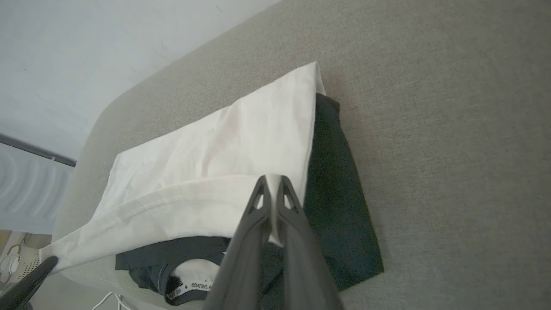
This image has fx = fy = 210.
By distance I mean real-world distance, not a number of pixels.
How far is the spot at pixel (301,126) to the spot at pixel (160,144)?
Approximately 22.8 centimeters.
How far is the spot at pixel (375,97) to the spot at pixel (178,214)?
Approximately 21.2 centimeters.
How far is the spot at pixel (194,177) to the spot at pixel (366,85)?
Approximately 19.7 centimeters.
ok so the spot at pixel (308,106) and the spot at pixel (194,177), which one is further away from the camera in this shot
The spot at pixel (194,177).
Where along the depth axis is the spot at pixel (375,97), counting from the camera?
Approximately 19.3 centimeters.
